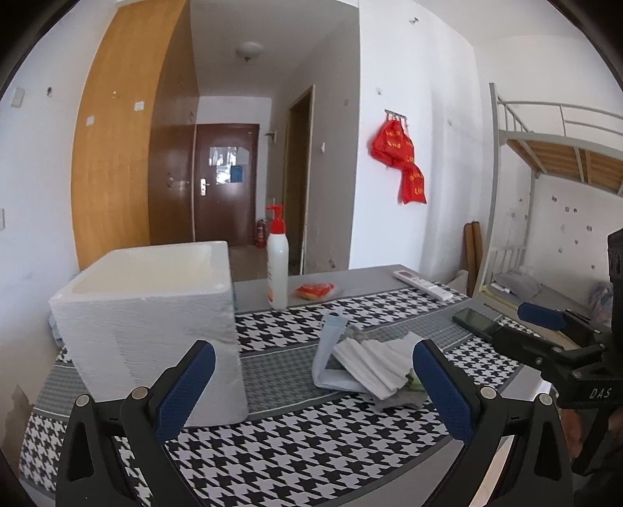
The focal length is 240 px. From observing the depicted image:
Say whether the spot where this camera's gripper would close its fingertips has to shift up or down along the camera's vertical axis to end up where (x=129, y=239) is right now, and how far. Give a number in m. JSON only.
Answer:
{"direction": "up", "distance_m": 0.224}

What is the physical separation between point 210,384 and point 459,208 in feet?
7.827

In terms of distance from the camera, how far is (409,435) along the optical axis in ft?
0.670

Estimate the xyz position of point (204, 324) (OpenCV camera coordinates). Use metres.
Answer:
(-0.083, 0.041, 0.167)

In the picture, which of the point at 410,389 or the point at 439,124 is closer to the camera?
the point at 410,389

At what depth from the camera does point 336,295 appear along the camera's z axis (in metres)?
0.547

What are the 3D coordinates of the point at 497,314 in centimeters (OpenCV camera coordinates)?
(45.4, 10.7, 45.7)

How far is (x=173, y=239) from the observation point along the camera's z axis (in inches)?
74.86

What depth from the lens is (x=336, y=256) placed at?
1790 millimetres

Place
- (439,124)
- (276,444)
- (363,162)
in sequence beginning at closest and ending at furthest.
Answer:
1. (276,444)
2. (363,162)
3. (439,124)

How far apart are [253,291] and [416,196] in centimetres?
147.0

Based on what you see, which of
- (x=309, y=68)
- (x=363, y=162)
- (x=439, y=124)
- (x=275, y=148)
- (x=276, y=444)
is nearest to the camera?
(x=276, y=444)

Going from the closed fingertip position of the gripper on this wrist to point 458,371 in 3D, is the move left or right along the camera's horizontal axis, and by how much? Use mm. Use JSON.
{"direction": "right", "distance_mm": 58}

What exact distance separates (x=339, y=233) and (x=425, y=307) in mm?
1268

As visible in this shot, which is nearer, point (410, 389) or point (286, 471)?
point (286, 471)

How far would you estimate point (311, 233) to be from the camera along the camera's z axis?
2176mm

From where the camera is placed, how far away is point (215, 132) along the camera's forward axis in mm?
3100

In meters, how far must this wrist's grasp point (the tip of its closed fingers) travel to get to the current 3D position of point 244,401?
0.145

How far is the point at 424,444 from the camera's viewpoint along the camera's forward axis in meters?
0.189

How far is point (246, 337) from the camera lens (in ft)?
1.232

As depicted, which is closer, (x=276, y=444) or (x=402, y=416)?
(x=276, y=444)

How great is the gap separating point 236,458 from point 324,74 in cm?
239.6

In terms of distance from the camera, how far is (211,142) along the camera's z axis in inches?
123.25

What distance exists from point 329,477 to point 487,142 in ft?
9.528

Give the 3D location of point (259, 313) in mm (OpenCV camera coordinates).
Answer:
(-105, 82, 452)

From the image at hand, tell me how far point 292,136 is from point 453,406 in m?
3.007

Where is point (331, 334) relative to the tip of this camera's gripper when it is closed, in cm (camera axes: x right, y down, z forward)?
(2.2, 4.2, 15.3)
